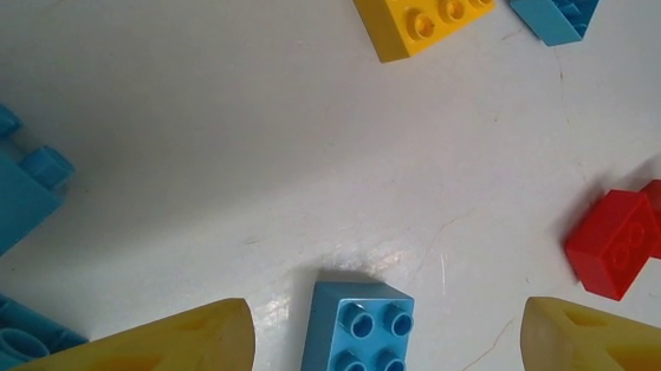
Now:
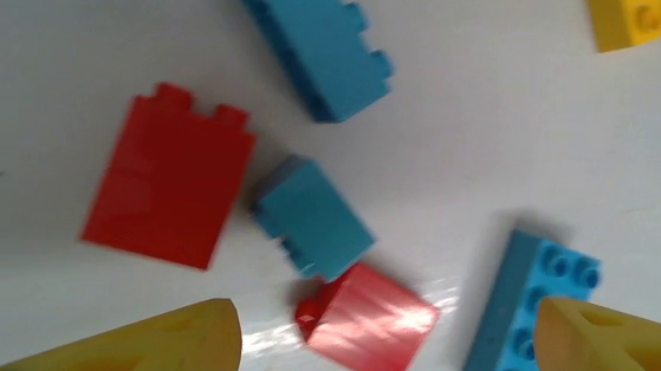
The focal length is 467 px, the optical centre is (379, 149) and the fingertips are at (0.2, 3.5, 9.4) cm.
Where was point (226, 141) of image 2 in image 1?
out of view
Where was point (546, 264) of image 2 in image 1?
[349, 324]
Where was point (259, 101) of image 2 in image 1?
out of view
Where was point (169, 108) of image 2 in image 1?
out of view
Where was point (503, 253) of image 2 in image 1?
[308, 314]
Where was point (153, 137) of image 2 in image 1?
out of view
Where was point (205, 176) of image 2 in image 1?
out of view
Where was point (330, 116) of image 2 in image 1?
out of view
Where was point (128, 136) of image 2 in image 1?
out of view
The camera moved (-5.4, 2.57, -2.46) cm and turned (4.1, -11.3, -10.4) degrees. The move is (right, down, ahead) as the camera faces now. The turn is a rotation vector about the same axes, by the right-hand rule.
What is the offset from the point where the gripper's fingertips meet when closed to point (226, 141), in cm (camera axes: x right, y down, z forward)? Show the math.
In image 1: out of view, so can't triangulate
Depth by eye: about 12.2 cm
Right of the camera = (x - centre x) * depth / focal length = (226 - 379) * 12.2 / 467 = -4.0 cm
Down from the camera = (y - centre y) * depth / focal length = (141 - 149) * 12.2 / 467 = -0.2 cm
Offset = (right, down, depth) - fingertips = (-4.0, -0.2, 12.2) - (0.2, 3.5, 9.4) = (-4.2, -3.7, 2.8) cm
Between the fingers? no
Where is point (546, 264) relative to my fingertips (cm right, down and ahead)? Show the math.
In image 1: (349, 324)
Lens distortion: small
Without the rotation = (349, 324) rotated by (-4.1, 11.3, 10.4) degrees = (406, 363)
Parallax in x = 406 - 546 = -140 px
Pixels from centre = 406 - 379 = 27 px
Depth = (focal length * move right - pixels from centre * move ahead) / parallax = (467 * (-5.4) - 27 * (-2.46)) / (-140) = (-2521.8 - (-66.42)) / (-140) = -2455.38 / (-140) = 17.5 cm
Right of the camera = (x - centre x) * depth / focal length = (546 - 379) * 17.5 / 467 = 6.3 cm
Down from the camera = (y - centre y) * depth / focal length = (264 - 149) * 17.5 / 467 = 4.3 cm
Offset = (right, down, depth) - fingertips = (6.3, 4.3, 17.5) - (0.2, 3.5, 9.4) = (6.1, 0.8, 8.1) cm
Between the fingers? no
